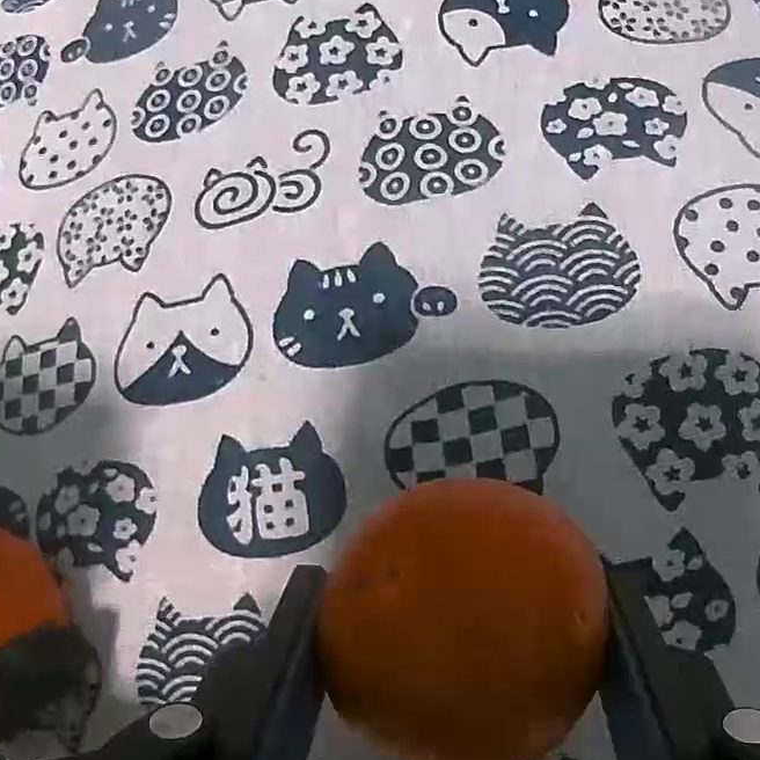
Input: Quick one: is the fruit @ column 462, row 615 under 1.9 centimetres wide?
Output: No
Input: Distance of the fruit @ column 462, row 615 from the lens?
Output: It's roughly 3.5 inches from the lens.
